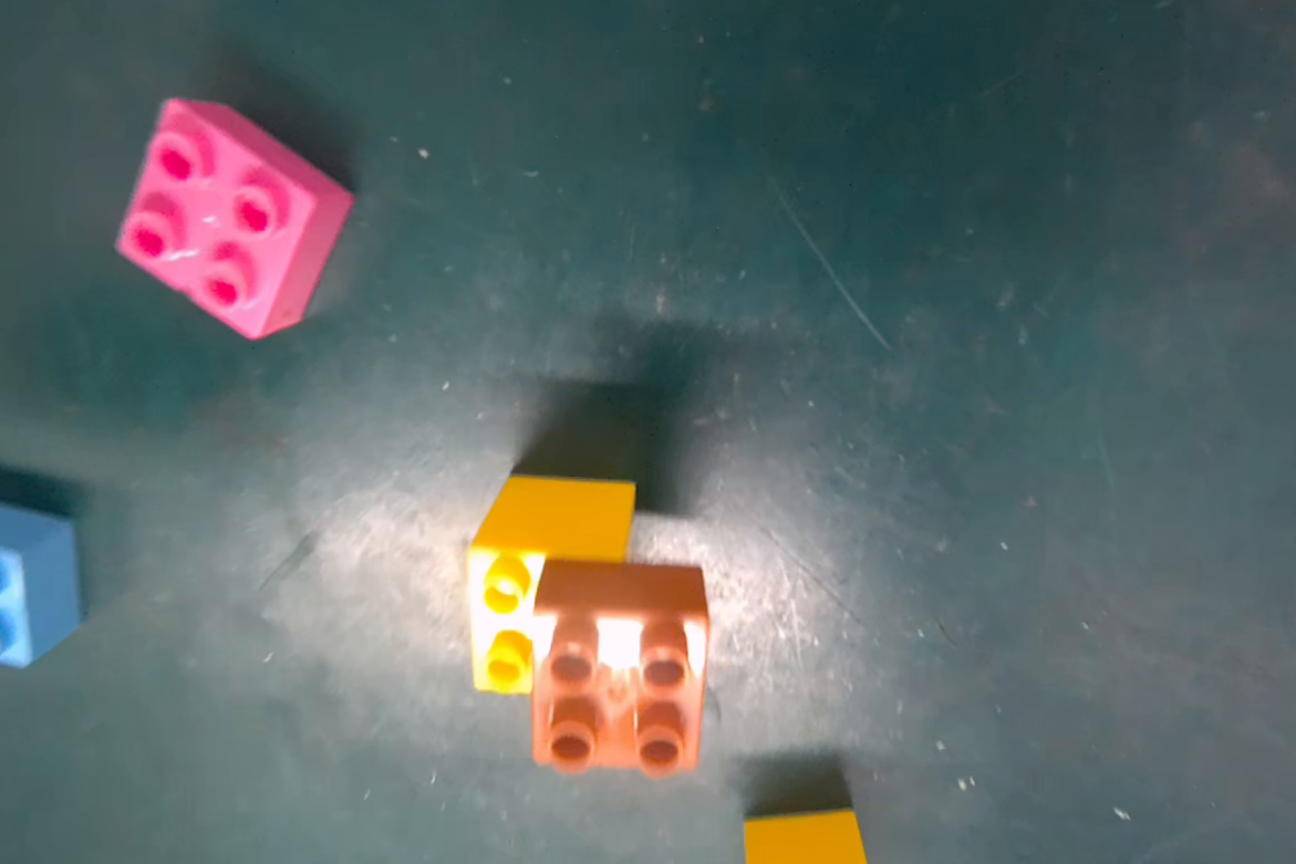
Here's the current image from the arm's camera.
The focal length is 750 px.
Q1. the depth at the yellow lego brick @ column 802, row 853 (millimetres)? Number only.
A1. 205

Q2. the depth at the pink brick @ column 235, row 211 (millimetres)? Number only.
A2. 147

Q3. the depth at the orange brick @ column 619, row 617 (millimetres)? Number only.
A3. 132

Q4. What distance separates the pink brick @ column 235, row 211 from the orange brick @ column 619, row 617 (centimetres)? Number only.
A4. 10.6

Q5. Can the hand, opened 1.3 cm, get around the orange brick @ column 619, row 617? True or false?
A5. False

